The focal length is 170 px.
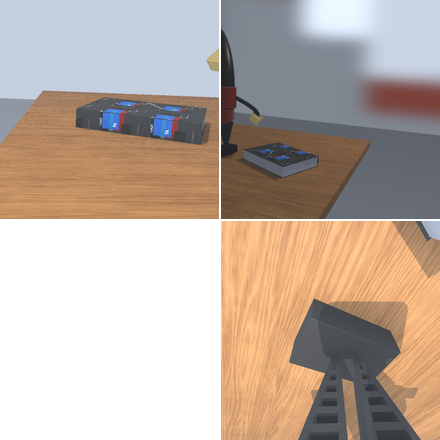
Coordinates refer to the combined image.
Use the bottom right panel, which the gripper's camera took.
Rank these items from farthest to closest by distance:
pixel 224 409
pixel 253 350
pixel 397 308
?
pixel 224 409
pixel 253 350
pixel 397 308

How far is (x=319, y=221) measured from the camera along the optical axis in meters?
0.098

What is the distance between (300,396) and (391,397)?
0.362ft

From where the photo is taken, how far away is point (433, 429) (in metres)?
0.261

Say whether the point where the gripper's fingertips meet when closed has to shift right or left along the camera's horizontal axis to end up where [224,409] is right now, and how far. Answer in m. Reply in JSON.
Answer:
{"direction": "left", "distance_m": 0.148}

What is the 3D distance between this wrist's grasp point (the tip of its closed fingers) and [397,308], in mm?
57

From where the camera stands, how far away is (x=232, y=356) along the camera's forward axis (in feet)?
0.534

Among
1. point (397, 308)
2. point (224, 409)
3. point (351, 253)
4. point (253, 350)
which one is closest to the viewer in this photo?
point (351, 253)

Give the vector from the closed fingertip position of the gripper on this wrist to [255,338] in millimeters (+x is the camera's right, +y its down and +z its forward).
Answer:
(-76, -13, 28)

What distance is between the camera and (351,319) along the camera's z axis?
12.8 cm

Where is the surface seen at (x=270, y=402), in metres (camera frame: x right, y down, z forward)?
(-0.074, 0.089, 0.212)

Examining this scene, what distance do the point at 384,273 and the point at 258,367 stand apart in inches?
5.73

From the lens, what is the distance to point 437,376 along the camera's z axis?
185mm

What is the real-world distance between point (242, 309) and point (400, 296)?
120 millimetres

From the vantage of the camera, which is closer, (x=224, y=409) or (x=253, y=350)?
(x=253, y=350)

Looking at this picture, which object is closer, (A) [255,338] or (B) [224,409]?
(A) [255,338]

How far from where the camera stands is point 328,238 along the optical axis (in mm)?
103

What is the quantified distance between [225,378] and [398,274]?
0.193m

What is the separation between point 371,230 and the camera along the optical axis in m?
0.101

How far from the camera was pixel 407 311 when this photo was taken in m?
0.135

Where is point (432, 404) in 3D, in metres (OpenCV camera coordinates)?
(0.130, 0.095, 0.219)

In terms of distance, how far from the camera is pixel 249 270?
0.114 meters

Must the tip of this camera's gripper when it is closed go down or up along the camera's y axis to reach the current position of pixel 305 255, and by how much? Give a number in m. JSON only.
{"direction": "up", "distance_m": 0.068}

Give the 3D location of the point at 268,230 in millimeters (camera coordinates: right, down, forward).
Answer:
(-36, -59, 101)

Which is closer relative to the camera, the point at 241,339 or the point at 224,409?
the point at 241,339

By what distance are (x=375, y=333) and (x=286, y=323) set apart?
0.234 feet

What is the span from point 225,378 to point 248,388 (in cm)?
2.6
